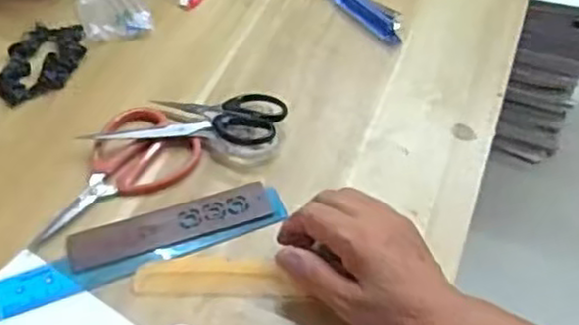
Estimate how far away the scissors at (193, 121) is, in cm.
57.7
